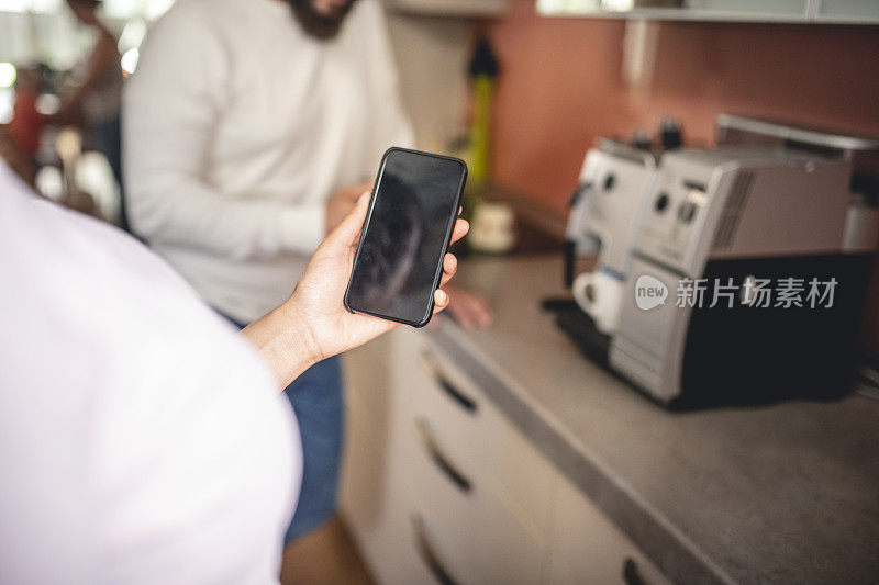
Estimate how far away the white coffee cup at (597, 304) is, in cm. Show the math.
Edge pixels: (600, 270), (601, 332)
Physical span ≈ 10.0 cm
Apparent span = sqrt((601 - 600)^2 + (332 - 270)^2) = 62 px
Focal length ≈ 660 px
Depth = focal length * physical span / apparent span = 660 * 10.0 / 62 = 106.5 cm
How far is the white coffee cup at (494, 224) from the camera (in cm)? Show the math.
Edge pixels: (492, 201), (492, 254)
Physical span ≈ 12.8 cm
Apparent span = 254 - 201 = 53 px
Depth = focal length * physical span / apparent span = 660 * 12.8 / 53 = 159.4 cm
